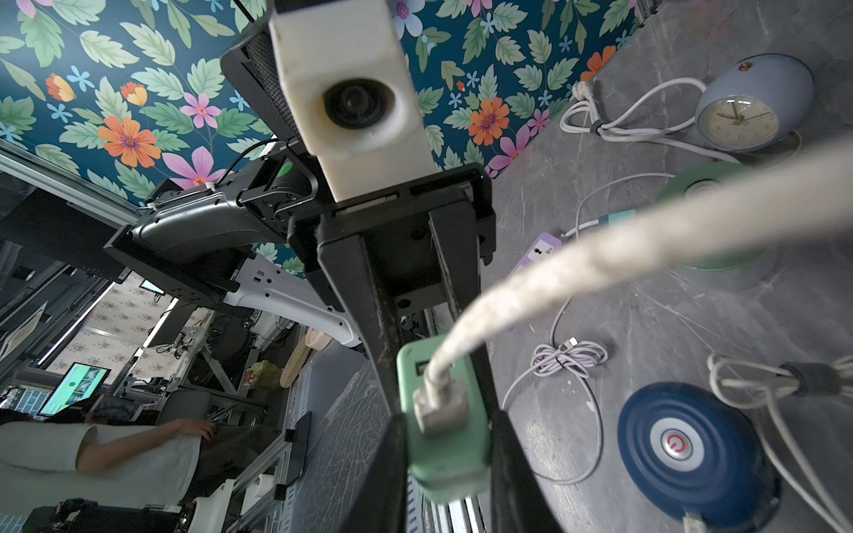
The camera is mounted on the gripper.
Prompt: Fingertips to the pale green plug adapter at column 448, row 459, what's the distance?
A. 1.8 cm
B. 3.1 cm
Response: A

